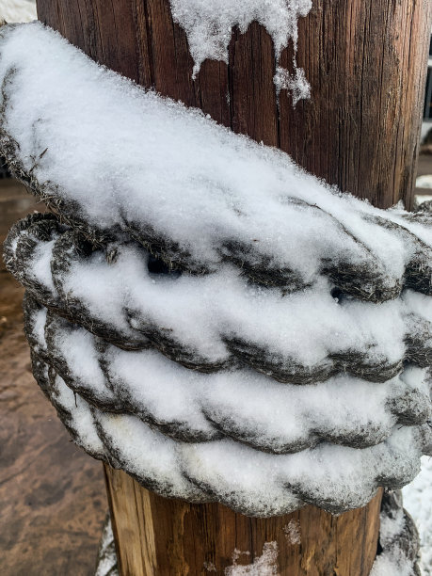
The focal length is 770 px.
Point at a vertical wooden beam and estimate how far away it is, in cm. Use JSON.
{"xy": [231, 533], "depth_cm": 68.3}
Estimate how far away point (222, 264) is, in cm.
59.3
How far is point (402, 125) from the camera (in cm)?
65.9
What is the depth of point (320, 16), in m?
0.587
